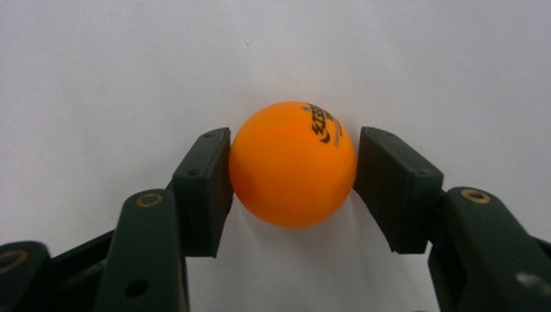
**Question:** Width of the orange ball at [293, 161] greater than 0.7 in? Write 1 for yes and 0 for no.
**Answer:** 1

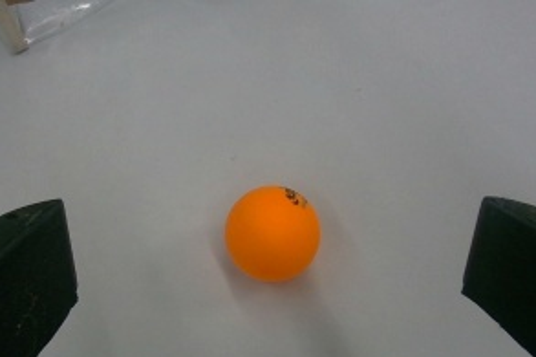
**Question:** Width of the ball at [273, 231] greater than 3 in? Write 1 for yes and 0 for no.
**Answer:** 0

